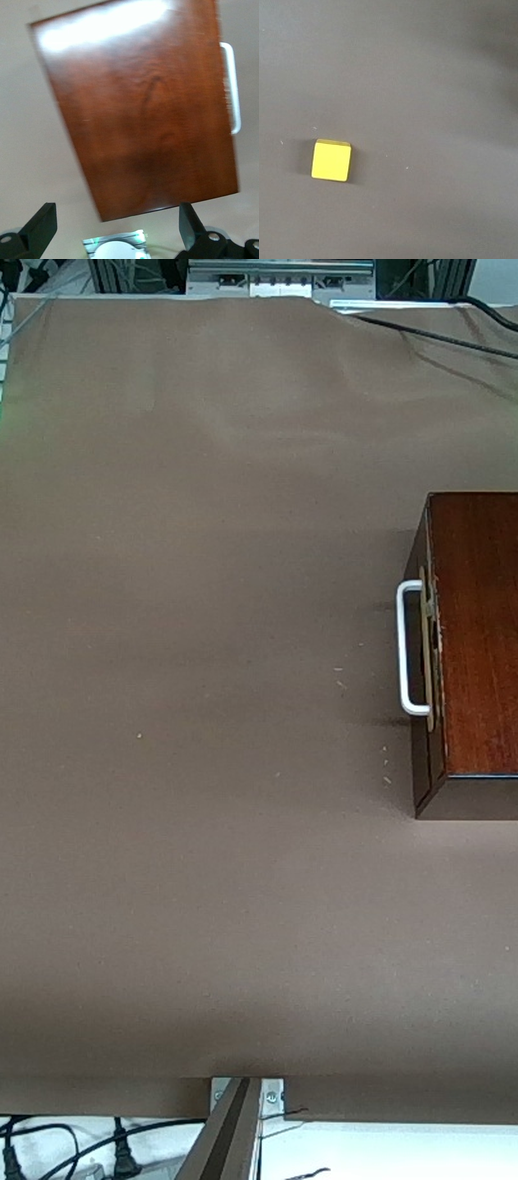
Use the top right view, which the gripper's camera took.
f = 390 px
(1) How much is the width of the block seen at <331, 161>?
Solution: It's about 5.4 cm across.
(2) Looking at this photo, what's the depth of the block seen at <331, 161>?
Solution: The block seen at <331, 161> sits about 52.9 cm away.
